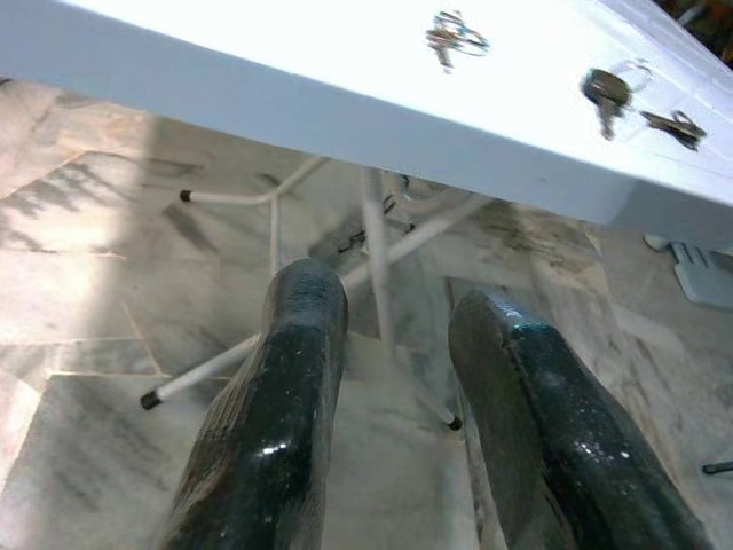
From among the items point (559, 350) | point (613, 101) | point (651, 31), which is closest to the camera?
point (559, 350)

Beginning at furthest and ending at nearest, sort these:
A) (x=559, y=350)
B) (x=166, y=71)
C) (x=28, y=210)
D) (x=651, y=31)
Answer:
(x=28, y=210) → (x=651, y=31) → (x=166, y=71) → (x=559, y=350)

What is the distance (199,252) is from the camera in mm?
1003

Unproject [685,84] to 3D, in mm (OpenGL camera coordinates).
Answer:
(322, 200, -469)

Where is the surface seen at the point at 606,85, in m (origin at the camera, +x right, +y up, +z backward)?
(0.170, 0.140, -0.330)

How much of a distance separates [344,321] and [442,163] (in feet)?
0.567

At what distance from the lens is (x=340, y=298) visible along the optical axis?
0.345ft

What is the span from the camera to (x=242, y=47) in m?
0.196

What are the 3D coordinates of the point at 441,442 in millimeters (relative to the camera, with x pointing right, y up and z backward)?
(149, -338, -962)

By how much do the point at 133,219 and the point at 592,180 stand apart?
957mm

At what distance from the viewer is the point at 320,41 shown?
0.740 ft

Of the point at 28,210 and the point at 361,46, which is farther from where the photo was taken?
the point at 28,210

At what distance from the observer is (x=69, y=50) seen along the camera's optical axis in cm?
18.3

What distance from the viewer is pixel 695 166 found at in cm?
32.5

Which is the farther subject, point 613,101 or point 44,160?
point 44,160

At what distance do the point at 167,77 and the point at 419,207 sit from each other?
0.512 meters

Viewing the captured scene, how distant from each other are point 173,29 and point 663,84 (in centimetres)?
44.3

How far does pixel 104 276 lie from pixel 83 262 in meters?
0.050

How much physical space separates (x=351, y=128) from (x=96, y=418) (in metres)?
0.760

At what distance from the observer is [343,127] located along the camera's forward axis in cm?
22.5

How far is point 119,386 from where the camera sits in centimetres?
80.1

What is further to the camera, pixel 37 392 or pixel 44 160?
pixel 44 160

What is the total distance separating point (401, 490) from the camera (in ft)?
2.871
